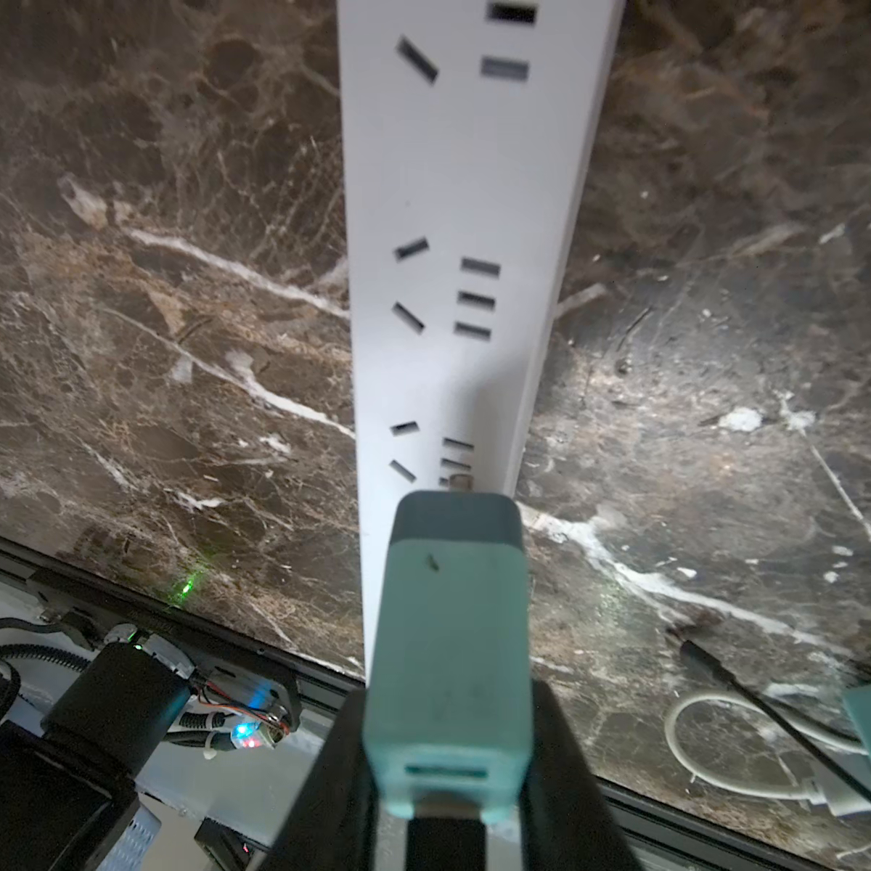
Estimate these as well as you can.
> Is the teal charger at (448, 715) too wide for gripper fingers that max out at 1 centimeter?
Yes
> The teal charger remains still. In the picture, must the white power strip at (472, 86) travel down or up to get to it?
Down
